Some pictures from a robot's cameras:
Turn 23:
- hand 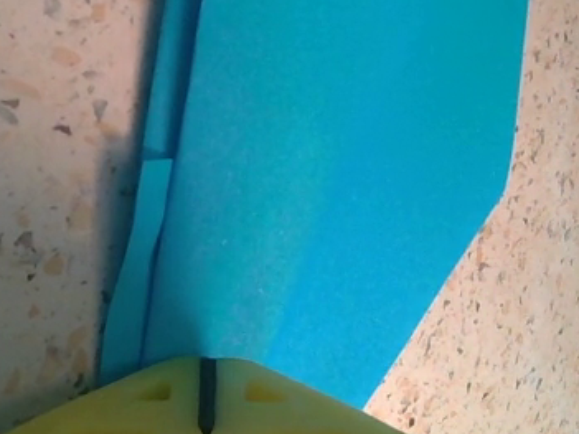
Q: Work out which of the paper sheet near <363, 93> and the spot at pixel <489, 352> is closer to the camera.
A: the paper sheet near <363, 93>
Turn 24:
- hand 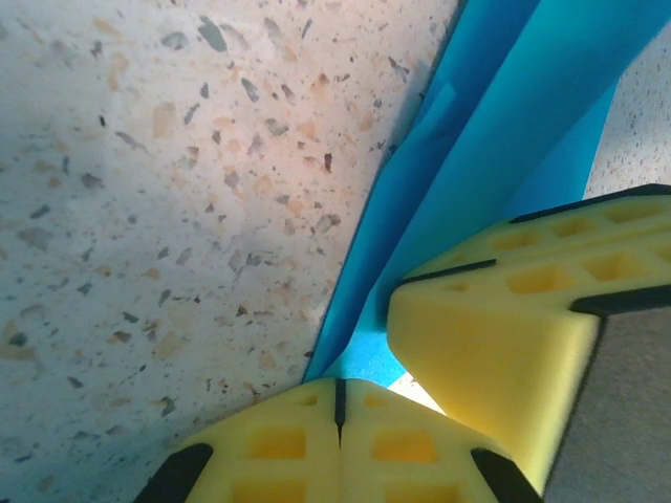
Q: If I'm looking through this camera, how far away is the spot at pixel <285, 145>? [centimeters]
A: 7.3 centimeters
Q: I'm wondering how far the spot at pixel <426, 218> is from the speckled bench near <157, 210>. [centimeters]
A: 5.5 centimeters
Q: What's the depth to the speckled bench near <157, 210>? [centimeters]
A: 6.2 centimeters
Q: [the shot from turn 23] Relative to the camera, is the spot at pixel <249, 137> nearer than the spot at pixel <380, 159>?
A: yes
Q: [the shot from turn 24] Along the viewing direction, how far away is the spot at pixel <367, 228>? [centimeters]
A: 8.8 centimeters
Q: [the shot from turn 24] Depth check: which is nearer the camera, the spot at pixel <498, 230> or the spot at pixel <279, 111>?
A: the spot at pixel <279, 111>
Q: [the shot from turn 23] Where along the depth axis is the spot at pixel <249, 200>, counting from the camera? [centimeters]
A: 9.5 centimeters
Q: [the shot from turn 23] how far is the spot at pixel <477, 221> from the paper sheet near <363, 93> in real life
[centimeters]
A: 5.0 centimeters
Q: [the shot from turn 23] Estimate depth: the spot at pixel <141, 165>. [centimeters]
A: 8.3 centimeters
